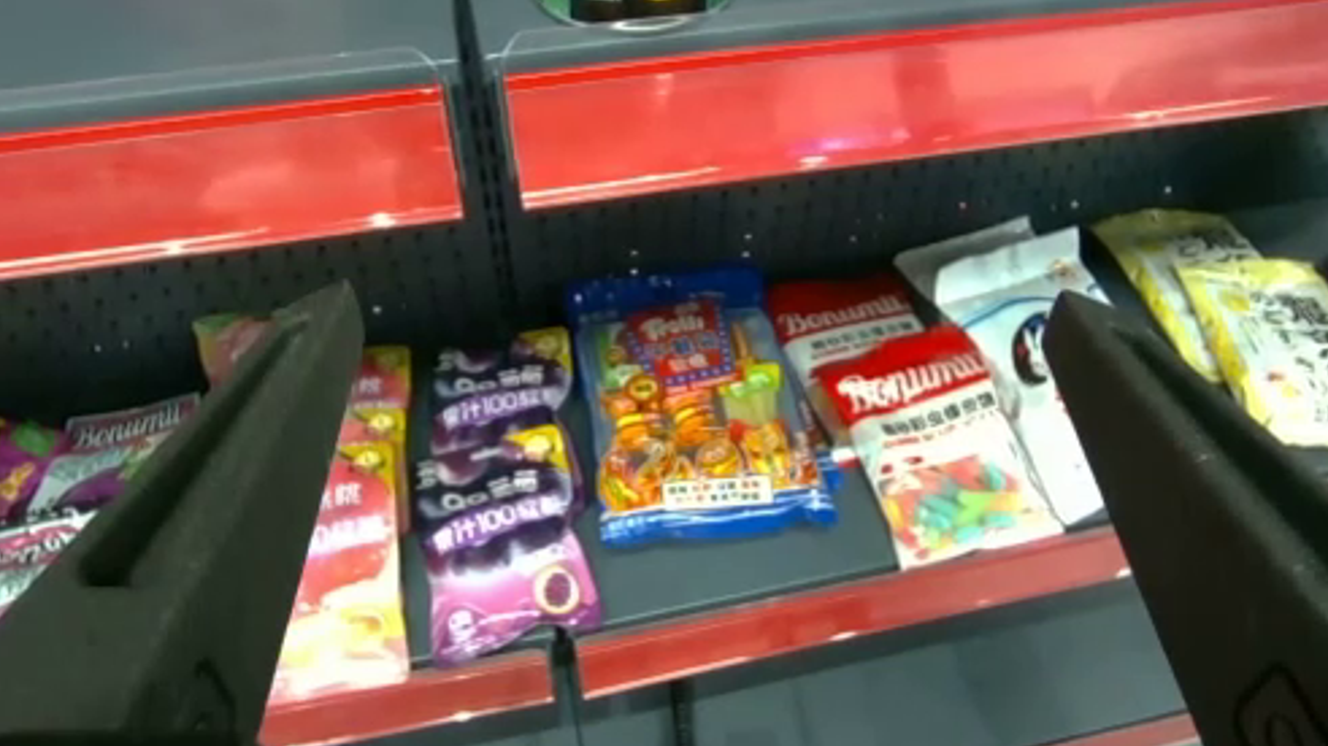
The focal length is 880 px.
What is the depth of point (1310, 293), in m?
0.75
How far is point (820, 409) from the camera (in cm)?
66.1
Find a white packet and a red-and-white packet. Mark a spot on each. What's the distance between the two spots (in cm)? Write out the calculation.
White packet: pixel (1002, 287), depth ≈ 70.3 cm
Red-and-white packet: pixel (910, 393), depth ≈ 64.8 cm
Offset across the image ≈ 12.3 cm
Depth offset = 70.3 - 64.8 = 5.5 cm
Total distance = sqrt(offset across the image^2 + depth offset^2) = sqrt(12.3^2 + 5.5^2) = 13.5 cm
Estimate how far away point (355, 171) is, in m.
0.26
